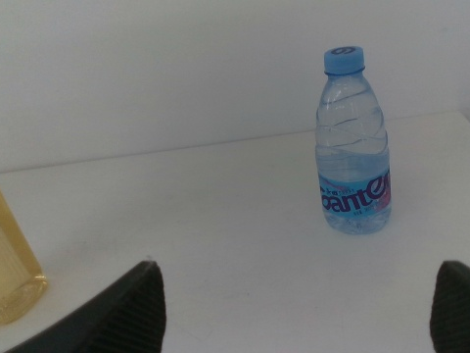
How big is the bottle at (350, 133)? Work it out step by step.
Physical span ≈ 16.4 cm
Edges: (346, 47), (356, 233)
Span in the image = √((356 − 346)² + (233 − 47)²) = 186 px
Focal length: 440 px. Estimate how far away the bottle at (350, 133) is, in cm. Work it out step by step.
Depth = focal length × physical span ÷ span in the image = 440 × 16.4 ÷ 186 = 38.8 cm
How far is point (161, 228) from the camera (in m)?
0.47
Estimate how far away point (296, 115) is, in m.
0.63
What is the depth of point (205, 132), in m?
0.64
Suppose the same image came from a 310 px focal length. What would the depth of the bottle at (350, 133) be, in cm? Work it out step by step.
Depth = focal length × physical span ÷ span in the image = 310 × 16.4 ÷ 186 = 27.3 cm
